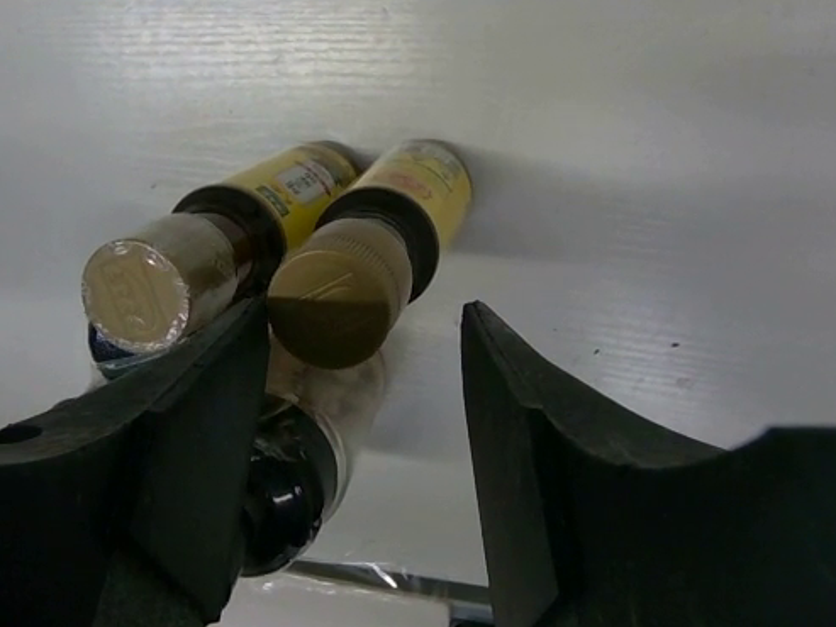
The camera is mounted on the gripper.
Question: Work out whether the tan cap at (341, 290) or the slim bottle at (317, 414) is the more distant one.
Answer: the slim bottle

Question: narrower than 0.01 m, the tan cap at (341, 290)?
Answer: no

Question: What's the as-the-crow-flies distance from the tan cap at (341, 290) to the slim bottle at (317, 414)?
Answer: 90 mm

